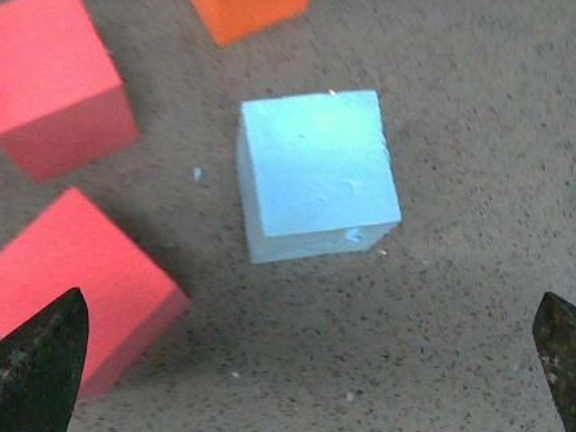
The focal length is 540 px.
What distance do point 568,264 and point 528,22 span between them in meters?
0.152

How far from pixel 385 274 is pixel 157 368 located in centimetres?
12.1

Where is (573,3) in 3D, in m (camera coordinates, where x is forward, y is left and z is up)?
(0.344, -0.180, 0.134)

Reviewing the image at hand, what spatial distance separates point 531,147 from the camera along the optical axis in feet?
1.008

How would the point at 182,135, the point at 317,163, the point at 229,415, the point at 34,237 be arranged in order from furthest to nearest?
the point at 182,135 → the point at 229,415 → the point at 317,163 → the point at 34,237

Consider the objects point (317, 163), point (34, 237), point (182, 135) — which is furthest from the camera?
point (182, 135)

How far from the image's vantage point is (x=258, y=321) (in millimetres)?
258

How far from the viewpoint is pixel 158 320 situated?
21.7 centimetres

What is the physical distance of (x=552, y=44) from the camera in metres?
0.332

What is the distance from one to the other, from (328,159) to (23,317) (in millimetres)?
133

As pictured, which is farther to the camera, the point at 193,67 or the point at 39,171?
the point at 193,67

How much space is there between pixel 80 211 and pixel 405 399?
0.171 meters

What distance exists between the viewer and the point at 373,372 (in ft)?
0.848

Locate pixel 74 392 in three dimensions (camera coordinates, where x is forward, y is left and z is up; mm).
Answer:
(92, 38, -31)

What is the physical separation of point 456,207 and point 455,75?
0.269 ft

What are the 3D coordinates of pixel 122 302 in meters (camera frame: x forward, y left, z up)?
(0.197, 0.062, -0.033)

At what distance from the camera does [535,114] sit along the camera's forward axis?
314mm

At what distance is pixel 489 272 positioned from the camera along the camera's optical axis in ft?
0.923

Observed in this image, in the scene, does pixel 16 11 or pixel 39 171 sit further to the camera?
pixel 39 171

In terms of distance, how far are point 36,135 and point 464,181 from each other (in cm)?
21.7

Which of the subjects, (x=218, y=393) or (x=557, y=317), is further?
(x=218, y=393)

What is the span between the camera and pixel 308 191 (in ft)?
0.718

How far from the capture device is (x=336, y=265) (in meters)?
0.271
